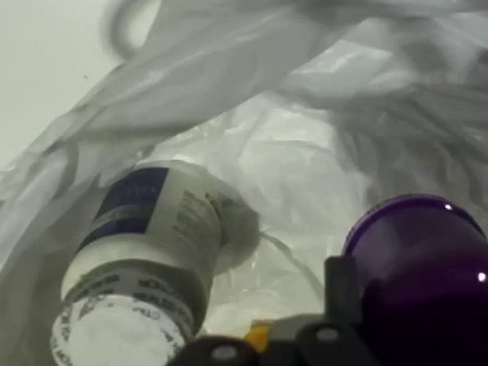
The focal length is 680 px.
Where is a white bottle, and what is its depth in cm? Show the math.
Position in the image: (138, 276)
Opposite edges: (84, 238), (204, 320)
Size in pixels = sqrt((204 - 84)**2 + (320 - 238)**2) = 145 px
True size ~ 4.6 cm
Depth = focal length * true size / size in pixels = 680 * 4.6 / 145 = 21.6 cm
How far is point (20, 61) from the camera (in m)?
0.246
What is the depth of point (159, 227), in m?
0.222
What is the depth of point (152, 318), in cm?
19.7
